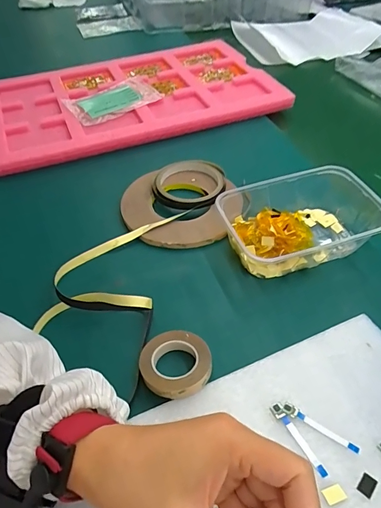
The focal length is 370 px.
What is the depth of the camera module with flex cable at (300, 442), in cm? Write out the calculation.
Edges: (273, 404), (325, 479)
Real size ≈ 7.0 cm
Size in pixels = √((325 − 273)² + (479 − 404)²) = 91 px
Depth = focal length × real size ÷ size in pixels = 370 × 7.0 ÷ 91 = 28.5 cm
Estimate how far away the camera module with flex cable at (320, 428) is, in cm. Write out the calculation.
Edges: (282, 405), (359, 454)
Real size ≈ 7.2 cm
Size in pixels = √((359 − 282)² + (454 − 405)²) = 91 px
Depth = focal length × real size ÷ size in pixels = 370 × 7.2 ÷ 91 = 29.3 cm
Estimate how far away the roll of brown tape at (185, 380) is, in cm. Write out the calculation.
Edges: (138, 365), (212, 365)
Real size ≈ 6.5 cm
Size in pixels = 212 − 138 = 74 px
Depth = focal length × real size ÷ size in pixels = 370 × 6.5 ÷ 74 = 32.5 cm
